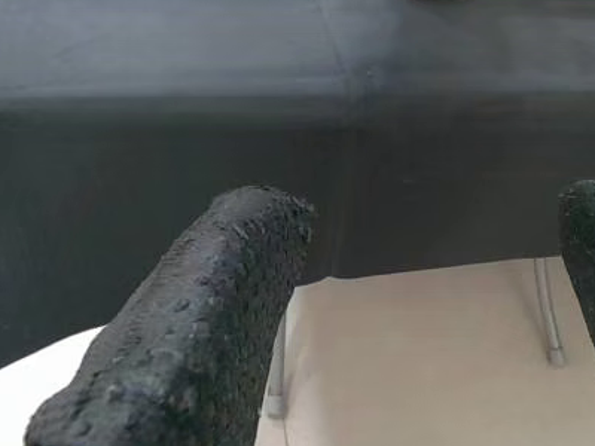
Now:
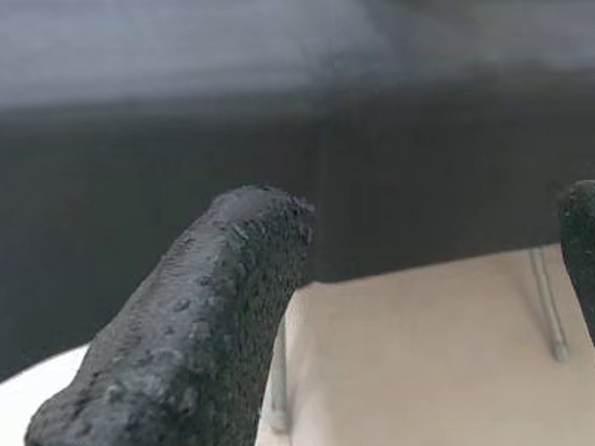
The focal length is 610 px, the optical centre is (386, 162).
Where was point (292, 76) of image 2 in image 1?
[324, 81]
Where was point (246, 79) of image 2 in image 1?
[280, 82]
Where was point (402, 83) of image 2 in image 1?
[430, 94]
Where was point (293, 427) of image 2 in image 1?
[288, 413]
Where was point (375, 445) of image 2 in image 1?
[368, 436]
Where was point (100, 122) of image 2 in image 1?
[138, 116]
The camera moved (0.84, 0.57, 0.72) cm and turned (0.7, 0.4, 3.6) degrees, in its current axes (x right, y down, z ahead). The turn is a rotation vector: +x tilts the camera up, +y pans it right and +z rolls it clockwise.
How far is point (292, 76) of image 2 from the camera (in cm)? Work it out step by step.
Match in image 1: (324, 81)
Lens distortion: small
With the camera's turn undone = (324, 81) rotated by (-0.7, -0.4, -3.6) degrees = (315, 93)
Disparity in x = 315 − 292 = 23 px
Pixels from centre = 315 − 386 = -71 px
Depth = (focal length × move right − pixels from centre × move ahead) ÷ disparity = (610 × 0.84 − (-71) × 0.72) ÷ 23 = (512.4 − (-51.12)) ÷ 23 = 563.52 ÷ 23 = 24.5 cm
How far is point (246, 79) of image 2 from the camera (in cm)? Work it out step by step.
Match in image 1: (280, 82)
Lens distortion: small
With the camera's turn undone = (280, 82) rotated by (-0.7, -0.4, -3.6) degrees = (271, 96)
Disparity in x = 271 − 246 = 25 px
Pixels from centre = 271 − 386 = -115 px
Depth = (focal length × move right − pixels from centre × move ahead) ÷ disparity = (610 × 0.84 − (-115) × 0.72) ÷ 25 = (512.4 − (-82.8)) ÷ 25 = 595.2 ÷ 25 = 23.8 cm
